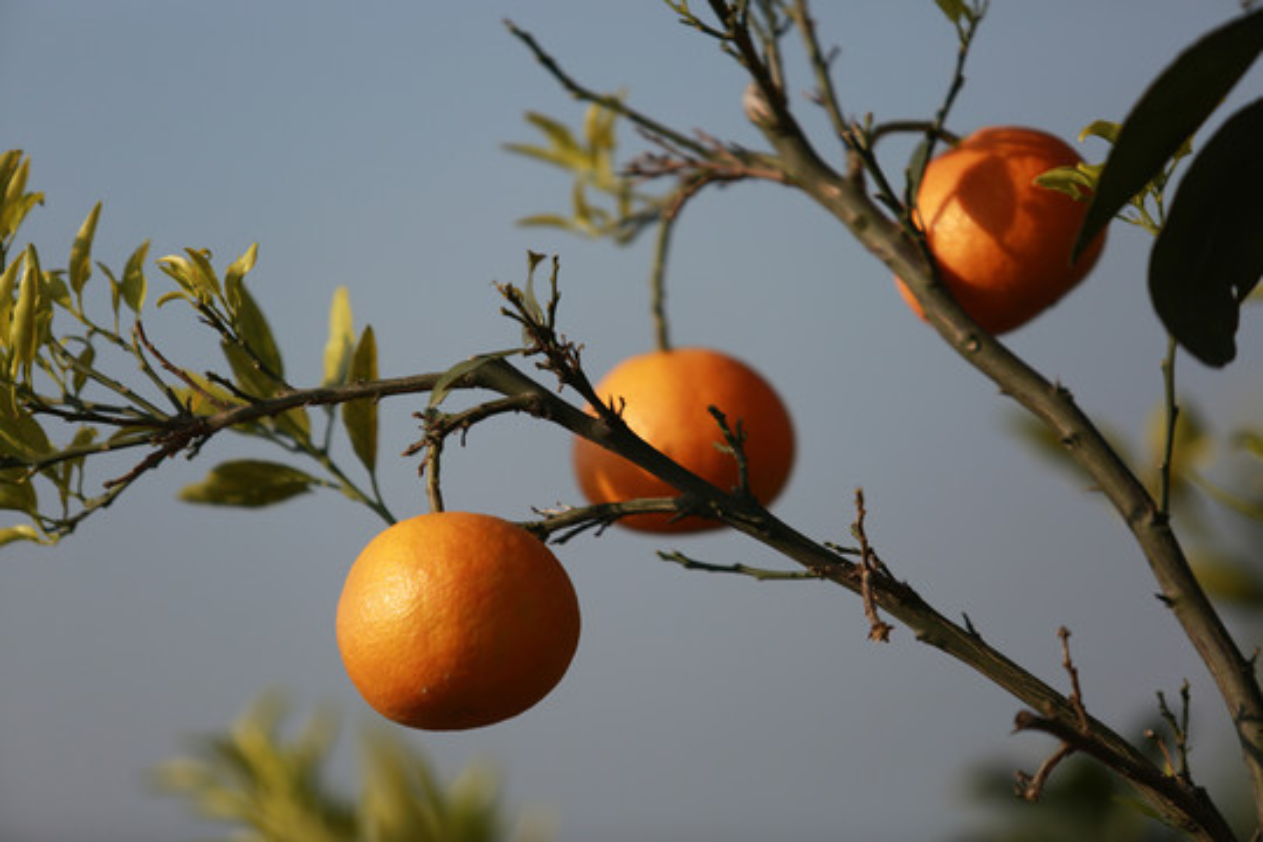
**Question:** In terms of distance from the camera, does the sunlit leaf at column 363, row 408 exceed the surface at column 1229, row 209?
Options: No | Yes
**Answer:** Yes

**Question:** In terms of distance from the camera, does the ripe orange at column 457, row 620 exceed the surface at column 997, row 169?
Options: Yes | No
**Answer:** No

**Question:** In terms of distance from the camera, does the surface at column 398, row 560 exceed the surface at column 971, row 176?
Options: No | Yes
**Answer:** No

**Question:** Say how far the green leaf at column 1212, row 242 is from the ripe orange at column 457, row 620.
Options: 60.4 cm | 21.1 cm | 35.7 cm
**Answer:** 21.1 cm

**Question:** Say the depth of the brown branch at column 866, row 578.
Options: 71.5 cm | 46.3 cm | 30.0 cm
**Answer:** 46.3 cm

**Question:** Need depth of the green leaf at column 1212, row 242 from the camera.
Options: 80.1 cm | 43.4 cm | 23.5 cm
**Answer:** 43.4 cm

